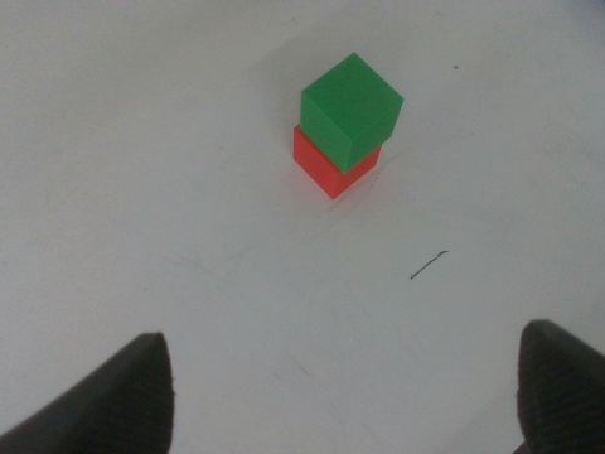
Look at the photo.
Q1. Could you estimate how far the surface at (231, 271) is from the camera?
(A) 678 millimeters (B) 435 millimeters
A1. (B) 435 millimeters

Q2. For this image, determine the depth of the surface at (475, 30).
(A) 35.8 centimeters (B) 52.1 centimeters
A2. (B) 52.1 centimeters

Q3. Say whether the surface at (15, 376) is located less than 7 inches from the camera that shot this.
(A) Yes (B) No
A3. (B) No

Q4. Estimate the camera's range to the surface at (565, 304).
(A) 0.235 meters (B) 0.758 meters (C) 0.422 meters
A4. (C) 0.422 meters

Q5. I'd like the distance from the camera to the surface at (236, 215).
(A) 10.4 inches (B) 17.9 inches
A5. (B) 17.9 inches

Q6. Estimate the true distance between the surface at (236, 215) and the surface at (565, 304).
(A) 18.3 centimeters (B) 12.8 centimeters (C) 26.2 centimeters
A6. (C) 26.2 centimeters

